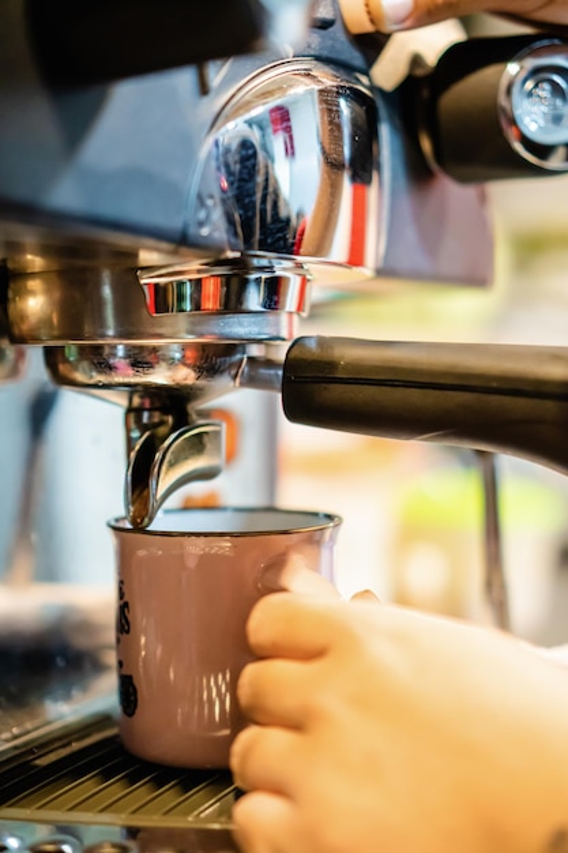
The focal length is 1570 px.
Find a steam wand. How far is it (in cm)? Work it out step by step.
Position in the image: (493, 544)
Endpoints: (485, 451), (503, 630)
Size in the image = √((503 − 485)² + (630 − 451)²) = 180 px
True size ≈ 7.9 cm
Depth = focal length × true size / size in the image = 1570 × 7.9 / 180 = 68.9 cm
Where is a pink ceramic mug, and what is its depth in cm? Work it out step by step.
Position in the image: (196, 620)
Endpoints: (142, 756), (243, 508)
Size in the image = √((243 − 142)² + (756 − 508)²) = 268 px
True size ≈ 8.9 cm
Depth = focal length × true size / size in the image = 1570 × 8.9 / 268 = 52.1 cm
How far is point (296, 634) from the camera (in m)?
0.44
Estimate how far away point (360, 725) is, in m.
0.42
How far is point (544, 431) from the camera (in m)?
0.44
